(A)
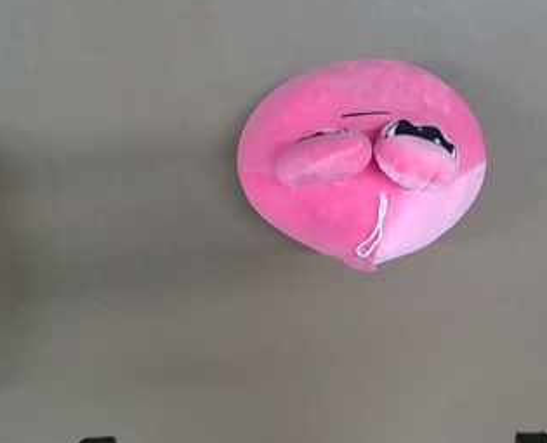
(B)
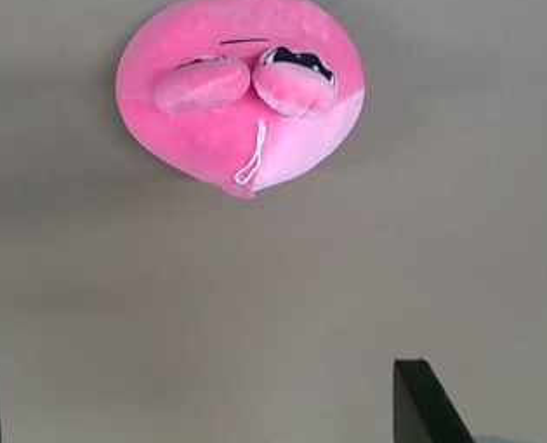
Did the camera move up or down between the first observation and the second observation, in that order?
Down.
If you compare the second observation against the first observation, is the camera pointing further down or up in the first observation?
Up.
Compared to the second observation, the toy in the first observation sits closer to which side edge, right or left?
Right.
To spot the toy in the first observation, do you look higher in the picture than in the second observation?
No.
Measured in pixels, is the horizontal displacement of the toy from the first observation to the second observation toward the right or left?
Left.
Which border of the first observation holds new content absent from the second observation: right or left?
Left.
